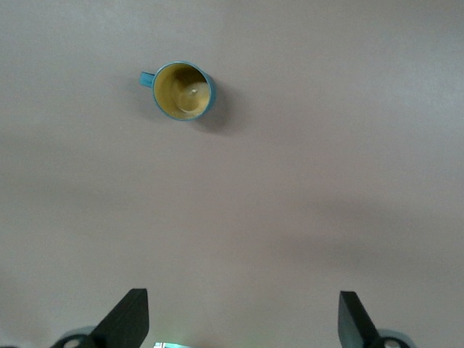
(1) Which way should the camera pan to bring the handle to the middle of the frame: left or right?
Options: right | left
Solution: left
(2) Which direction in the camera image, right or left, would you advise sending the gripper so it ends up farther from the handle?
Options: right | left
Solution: right
